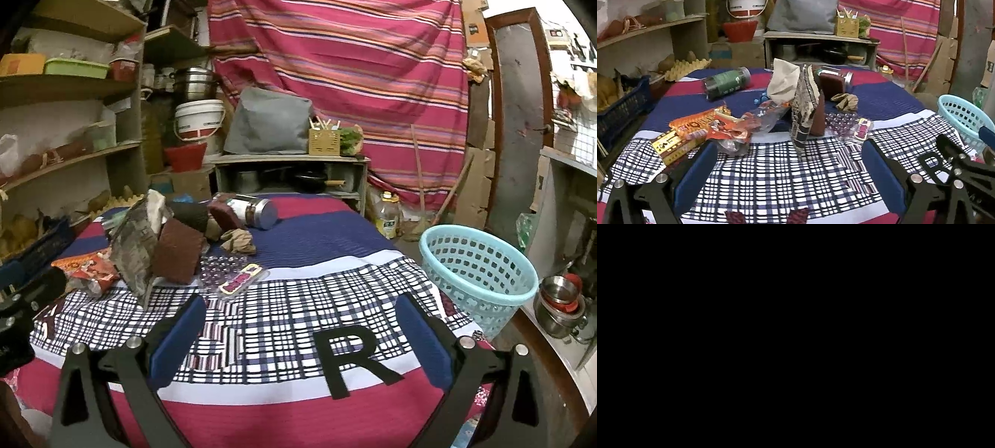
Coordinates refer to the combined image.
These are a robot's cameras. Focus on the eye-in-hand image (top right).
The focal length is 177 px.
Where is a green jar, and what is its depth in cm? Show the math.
Pixel: (727, 83)
Edges: (723, 72), (731, 93)
Size in pixels = √((731 − 723)² + (93 − 72)²) = 22 px
Real size ≈ 5.8 cm
Distance from the camera = focal length × real size ÷ size in pixels = 177 × 5.8 ÷ 22 = 46.7 cm
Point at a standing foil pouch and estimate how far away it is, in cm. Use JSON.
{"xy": [803, 110], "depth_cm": 21.7}
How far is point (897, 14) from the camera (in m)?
1.322
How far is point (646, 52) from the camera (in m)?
0.678
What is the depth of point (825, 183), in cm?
21.3
